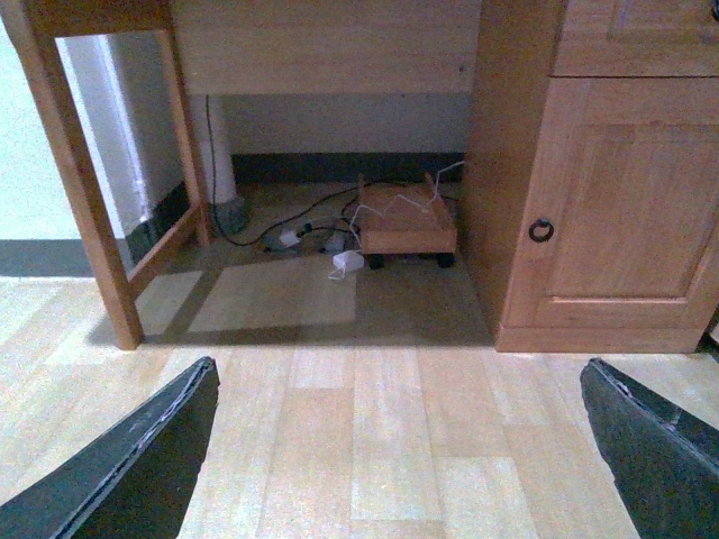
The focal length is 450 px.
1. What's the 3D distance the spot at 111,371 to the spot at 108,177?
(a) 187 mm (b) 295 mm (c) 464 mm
c
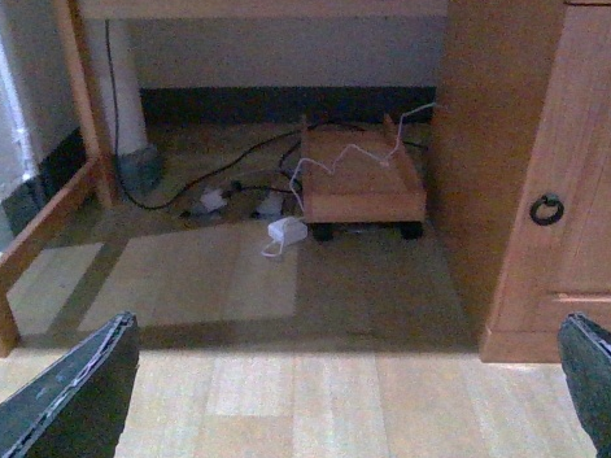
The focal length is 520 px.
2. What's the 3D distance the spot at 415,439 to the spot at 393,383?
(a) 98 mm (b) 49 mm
a
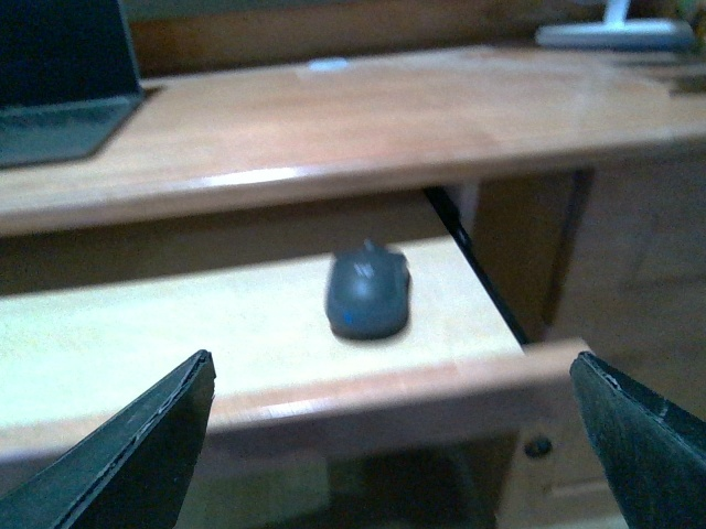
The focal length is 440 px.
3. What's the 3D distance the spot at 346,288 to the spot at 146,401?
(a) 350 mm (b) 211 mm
b
